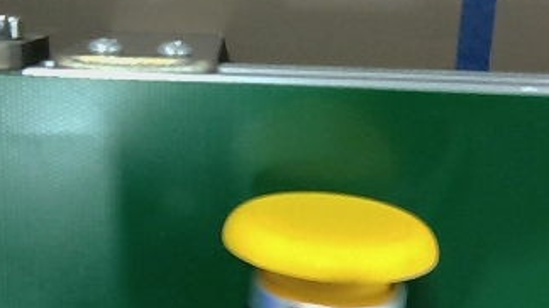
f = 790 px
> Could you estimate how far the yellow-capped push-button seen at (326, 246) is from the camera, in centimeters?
Approx. 14.3 cm.
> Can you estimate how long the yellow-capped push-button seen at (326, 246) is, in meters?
Approx. 0.041 m.
